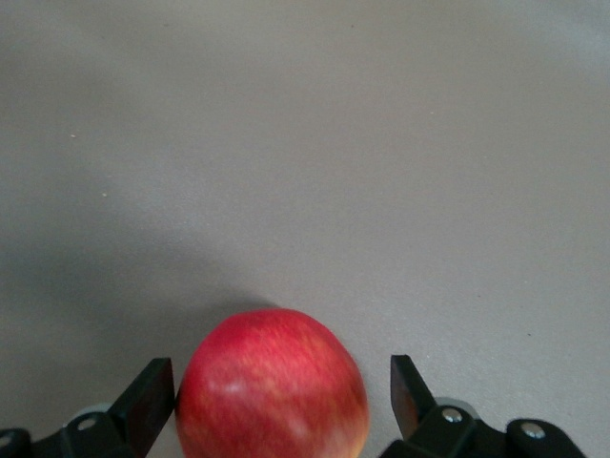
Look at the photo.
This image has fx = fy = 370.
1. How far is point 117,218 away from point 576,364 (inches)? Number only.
10.5
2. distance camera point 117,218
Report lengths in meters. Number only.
0.207
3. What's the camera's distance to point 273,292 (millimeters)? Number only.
202
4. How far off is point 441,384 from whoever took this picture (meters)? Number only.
0.195
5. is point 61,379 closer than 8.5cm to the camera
no
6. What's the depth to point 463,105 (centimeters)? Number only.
23.8
